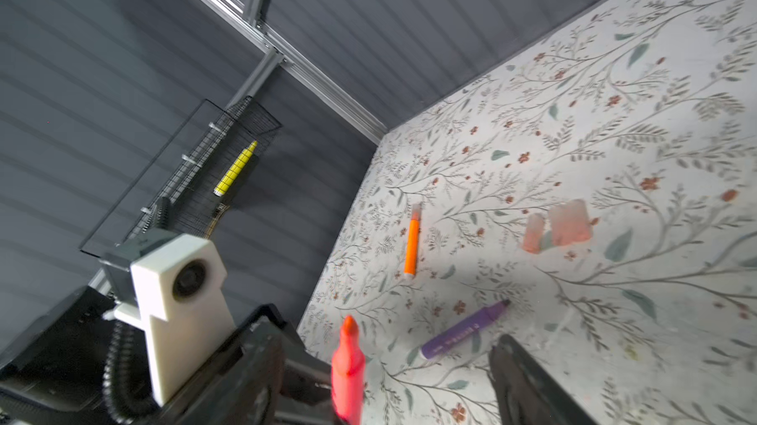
Camera's-eye view: which sideways move, right or left, would carry the gripper clear of the purple pen located at (437, 346)?
a. right b. left
-> b
Seen from the wrist camera, if the arm fetches the purple pen located at (437, 346) and brings it back to the gripper's starting point, is the trip out a move to the left?
a. no b. yes
-> a
